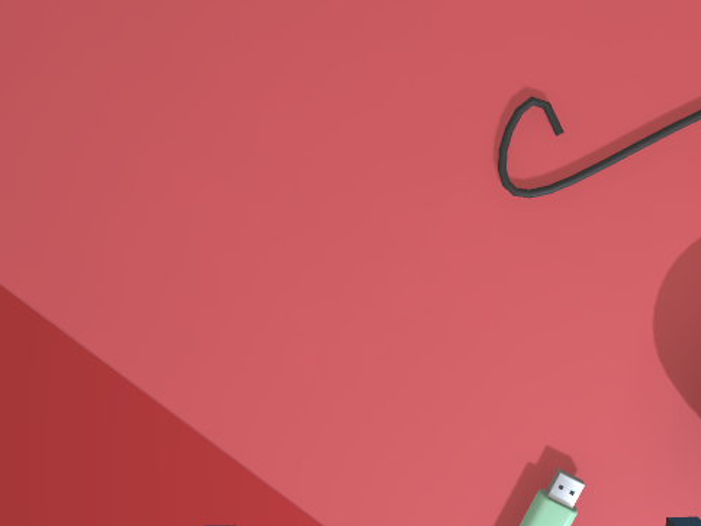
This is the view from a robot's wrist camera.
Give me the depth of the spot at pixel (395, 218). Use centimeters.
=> I'd estimate 24.5 centimeters.
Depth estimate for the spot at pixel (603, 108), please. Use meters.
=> I'd estimate 0.226 meters.
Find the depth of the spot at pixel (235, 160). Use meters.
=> 0.255 meters from the camera.
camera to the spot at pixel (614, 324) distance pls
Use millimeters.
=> Depth: 232 millimeters.
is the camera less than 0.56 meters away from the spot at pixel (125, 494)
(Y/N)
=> N
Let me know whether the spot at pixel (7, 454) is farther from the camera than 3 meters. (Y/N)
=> N
